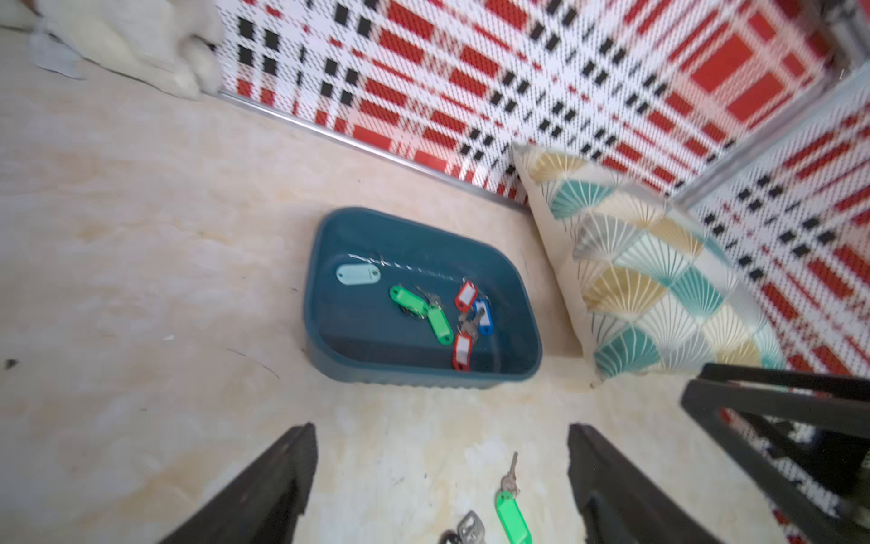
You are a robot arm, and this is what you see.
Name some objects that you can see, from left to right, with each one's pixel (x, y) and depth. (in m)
1. white plush toy: [163, 44], 0.319 m
2. dark blue plastic bin: [355, 333], 0.311 m
3. green key tag: [403, 297], 0.354 m
4. green key tag: [437, 318], 0.363 m
5. red key tag: [463, 342], 0.363 m
6. red key tag: [464, 300], 0.400 m
7. metal key: [508, 484], 0.301 m
8. green key tag: [509, 524], 0.276 m
9. shell pattern pillow: [644, 287], 0.374 m

